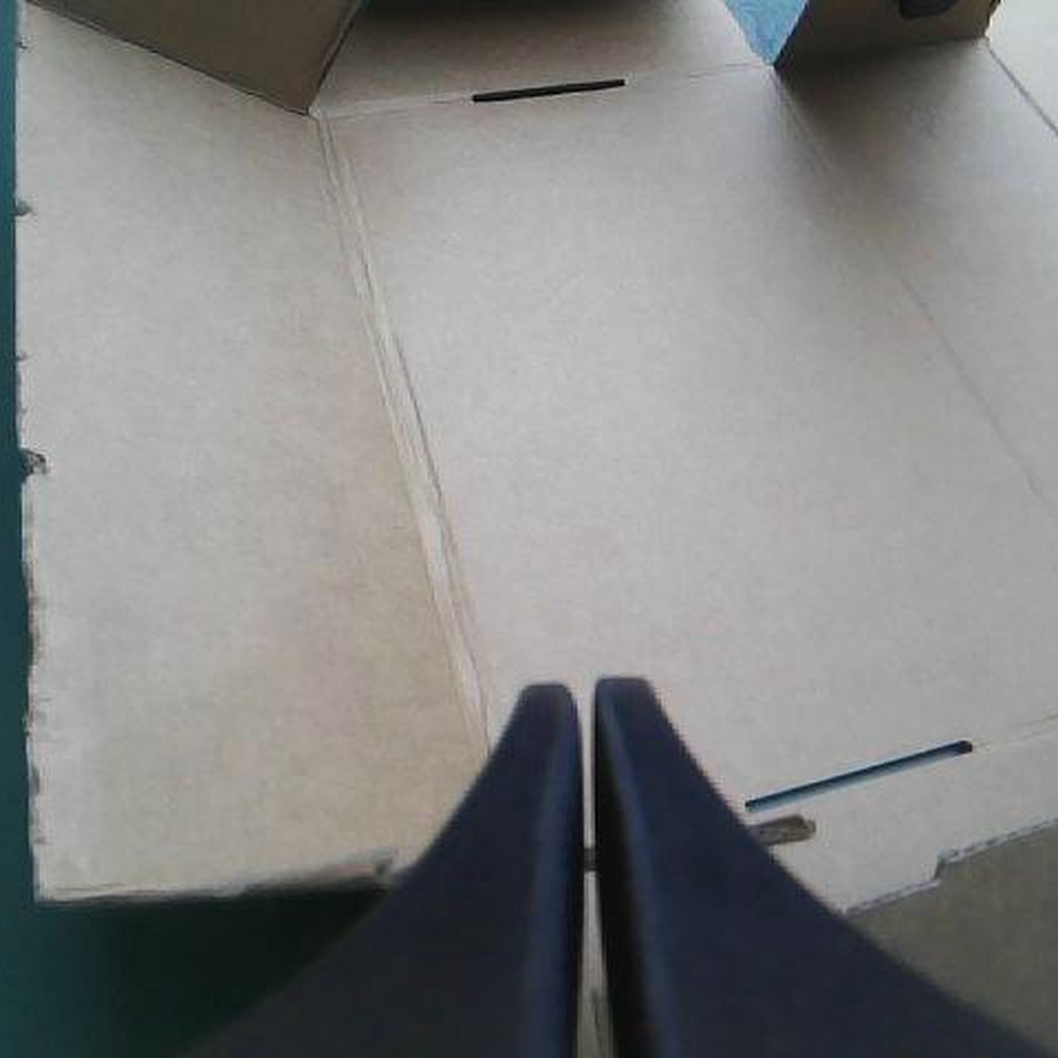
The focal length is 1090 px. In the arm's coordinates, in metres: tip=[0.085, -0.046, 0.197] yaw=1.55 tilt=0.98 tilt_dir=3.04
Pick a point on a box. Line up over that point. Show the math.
Box: at (717, 441)
Where the gripper would land: (519, 1001)
Offset right in the image ≈ 0.057 m
Offset up in the image ≈ 0.150 m
Image right, in the arm's axes = (cos(yaw), sin(yaw)) = (cos(1.55), sin(1.55)) = (0.021, 1.000)
Image up, in the arm's axes = (-sin(yaw), cos(yaw)) = (-1.000, 0.021)
Move = offset right × image right + offset up × image up = 0.057 × (0.021, 1.000) + 0.150 × (-1.000, 0.021) = (-0.149, 0.060) m
Goal = tip + move = (0.085, -0.046) + (-0.149, 0.060) = (-0.064, 0.014) m
Length of the move = √((-0.149)² + 0.060²) = 0.161 m
Lined up before moving (within 0.02 m)? 0.161 ≥ 0.02, so no
